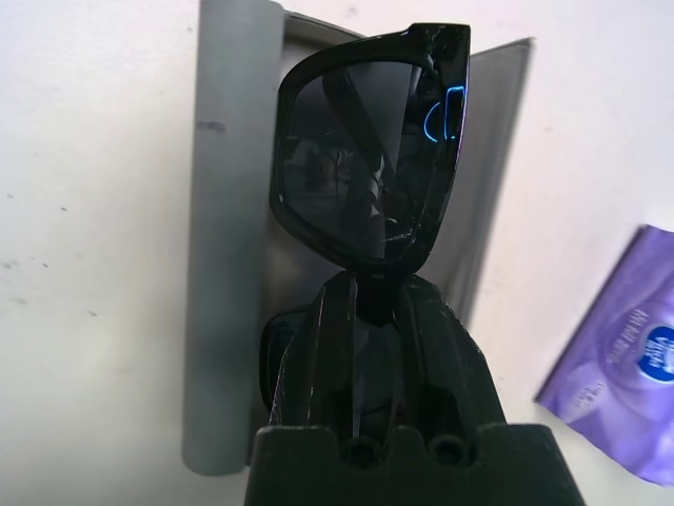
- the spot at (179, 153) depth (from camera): 135 mm.
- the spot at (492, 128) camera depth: 128 mm.
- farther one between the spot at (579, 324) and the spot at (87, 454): The spot at (579, 324).
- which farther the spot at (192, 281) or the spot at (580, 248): The spot at (580, 248).
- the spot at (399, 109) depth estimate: 108 mm.
